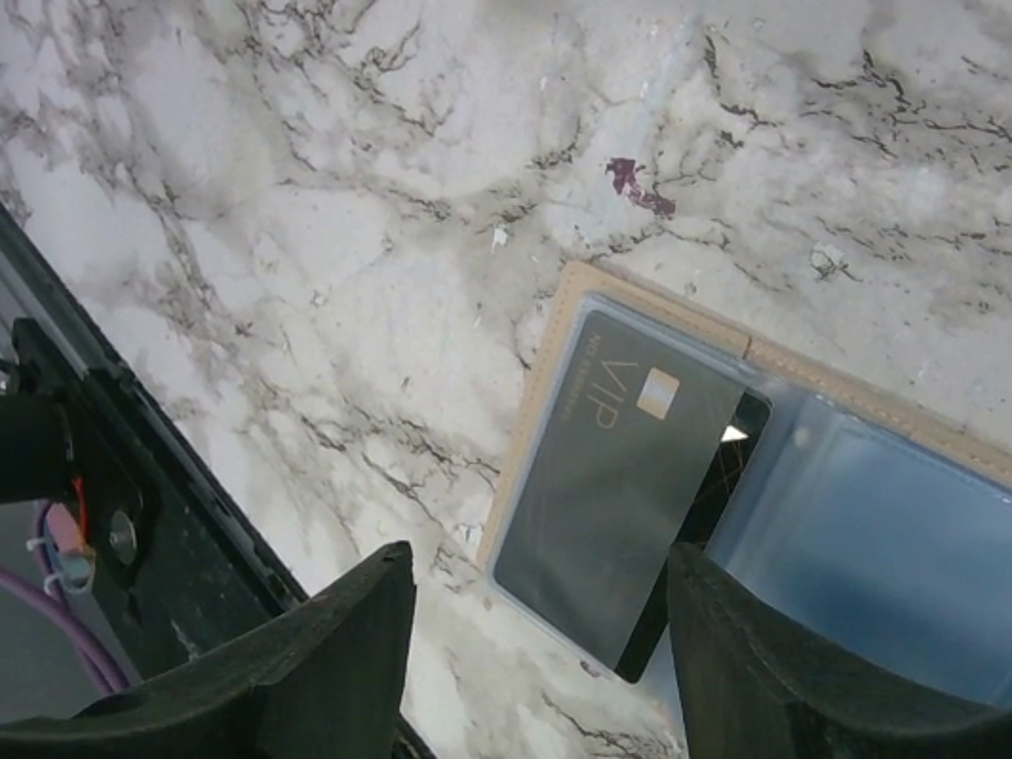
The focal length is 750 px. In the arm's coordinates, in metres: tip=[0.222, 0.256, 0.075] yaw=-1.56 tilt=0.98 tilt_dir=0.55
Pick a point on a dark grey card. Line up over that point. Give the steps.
Dark grey card: pixel (643, 409)
Spot straight below the gripper: (664, 525)
Offset right in the picture ≈ -0.004 m
Offset up in the picture ≈ 0.029 m
Picture right, in the arm's axes = (cos(yaw), sin(yaw)) = (cos(-1.56), sin(-1.56)) = (0.011, -1.000)
Picture up, in the arm's axes = (-sin(yaw), cos(yaw)) = (1.000, 0.011)
Move = offset right * picture right + offset up * picture up = -0.004 * (0.011, -1.000) + 0.029 * (1.000, 0.011) = (0.029, 0.004) m
Goal = tip + move = (0.222, 0.256) + (0.029, 0.004) = (0.251, 0.260) m
Distance to move = sqrt(0.029^2 + 0.004^2) = 0.029 m
Lined up before the move (within 0.02 m)? 0.029 >= 0.02, so no
